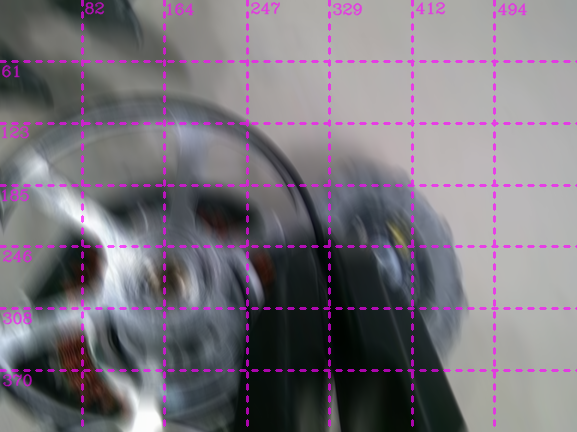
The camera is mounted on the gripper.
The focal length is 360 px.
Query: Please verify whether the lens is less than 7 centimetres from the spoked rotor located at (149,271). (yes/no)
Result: No
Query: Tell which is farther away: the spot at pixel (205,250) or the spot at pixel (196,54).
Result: The spot at pixel (196,54)
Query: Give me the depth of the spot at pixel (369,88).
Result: 22.0 centimetres
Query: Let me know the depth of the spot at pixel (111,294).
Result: 8.4 centimetres
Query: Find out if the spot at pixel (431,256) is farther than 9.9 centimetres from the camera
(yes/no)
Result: Yes
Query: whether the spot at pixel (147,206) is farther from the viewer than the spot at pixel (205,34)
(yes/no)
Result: No
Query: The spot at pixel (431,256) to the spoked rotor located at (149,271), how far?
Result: 13.4 centimetres
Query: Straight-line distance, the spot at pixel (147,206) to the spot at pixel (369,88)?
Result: 16.7 centimetres
